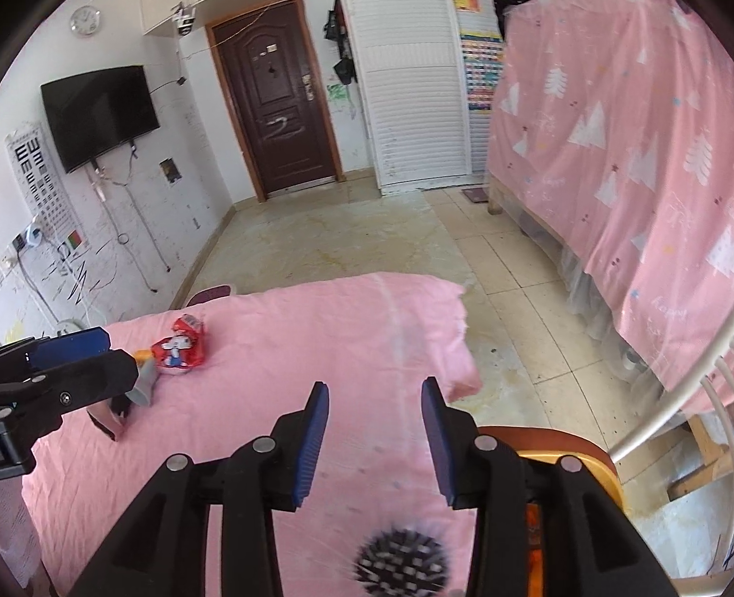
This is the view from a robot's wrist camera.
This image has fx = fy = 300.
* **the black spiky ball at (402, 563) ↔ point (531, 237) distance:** 1.7 metres
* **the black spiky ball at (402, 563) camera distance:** 0.1 metres
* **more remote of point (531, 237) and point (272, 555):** Point (531, 237)
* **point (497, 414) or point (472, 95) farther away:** Point (472, 95)
